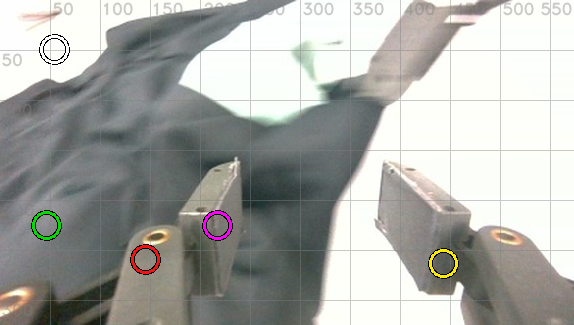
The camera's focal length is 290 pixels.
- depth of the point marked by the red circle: 6.0cm
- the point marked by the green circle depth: 18.2cm
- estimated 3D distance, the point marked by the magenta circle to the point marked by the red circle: 1.8cm
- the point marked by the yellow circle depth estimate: 7.1cm
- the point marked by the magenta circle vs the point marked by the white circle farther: the point marked by the white circle
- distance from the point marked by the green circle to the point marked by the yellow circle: 21.9cm
